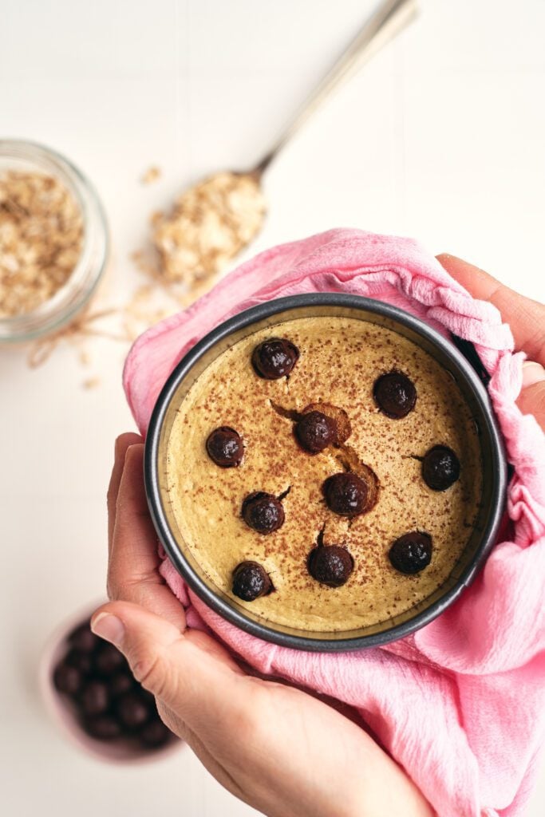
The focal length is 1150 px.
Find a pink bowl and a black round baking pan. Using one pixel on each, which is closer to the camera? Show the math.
Pink bowl: pixel (69, 714), depth ~ 55.6 cm
Black round baking pan: pixel (374, 317), depth ~ 38.9 cm
Comparison: 38.9 < 55.6
Answer: black round baking pan
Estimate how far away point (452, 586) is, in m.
0.39
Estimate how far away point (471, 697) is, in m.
0.41
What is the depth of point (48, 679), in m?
0.55
